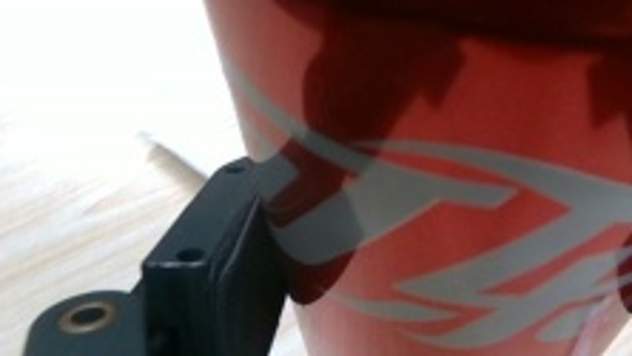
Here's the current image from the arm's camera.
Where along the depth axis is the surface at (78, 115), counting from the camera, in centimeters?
29.5 cm.
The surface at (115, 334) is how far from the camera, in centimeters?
It's roughly 6.7 cm from the lens.
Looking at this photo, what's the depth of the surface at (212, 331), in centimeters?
Its depth is about 7.4 cm.
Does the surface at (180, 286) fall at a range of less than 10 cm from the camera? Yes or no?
Yes
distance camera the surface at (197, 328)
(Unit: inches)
Roughly 2.9 in.
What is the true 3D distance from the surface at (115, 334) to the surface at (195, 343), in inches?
It comes to 0.4 in.
